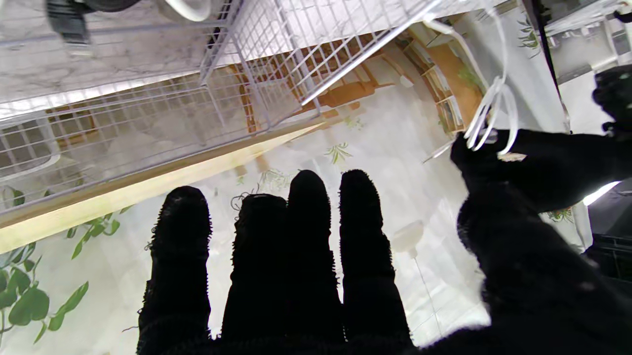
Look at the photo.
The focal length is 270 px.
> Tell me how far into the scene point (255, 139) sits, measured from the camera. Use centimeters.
23.3 centimeters
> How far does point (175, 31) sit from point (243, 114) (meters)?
0.362 meters
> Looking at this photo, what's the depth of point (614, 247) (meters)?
2.921 meters
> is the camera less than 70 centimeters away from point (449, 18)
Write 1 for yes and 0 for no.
0
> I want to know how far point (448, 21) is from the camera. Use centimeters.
113.7 centimeters
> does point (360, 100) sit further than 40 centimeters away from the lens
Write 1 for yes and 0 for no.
1
